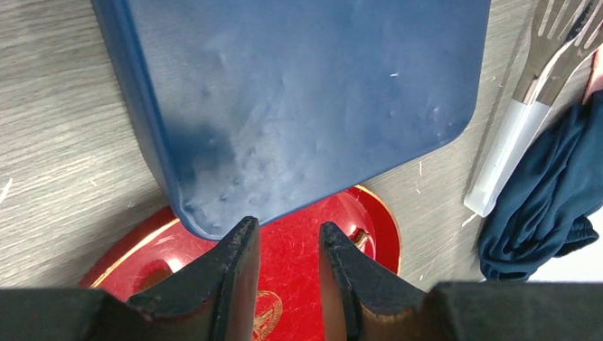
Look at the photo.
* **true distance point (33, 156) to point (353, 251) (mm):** 166
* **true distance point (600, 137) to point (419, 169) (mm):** 247
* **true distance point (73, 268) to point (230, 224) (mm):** 115
